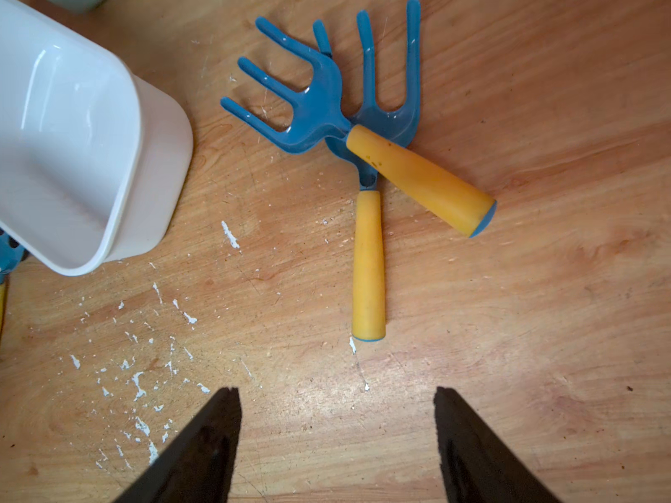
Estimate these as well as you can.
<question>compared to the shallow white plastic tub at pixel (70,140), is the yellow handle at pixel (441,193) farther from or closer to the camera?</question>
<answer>closer</answer>
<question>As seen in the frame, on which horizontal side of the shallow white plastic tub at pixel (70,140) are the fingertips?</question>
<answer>right</answer>
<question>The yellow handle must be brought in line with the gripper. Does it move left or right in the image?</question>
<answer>left</answer>
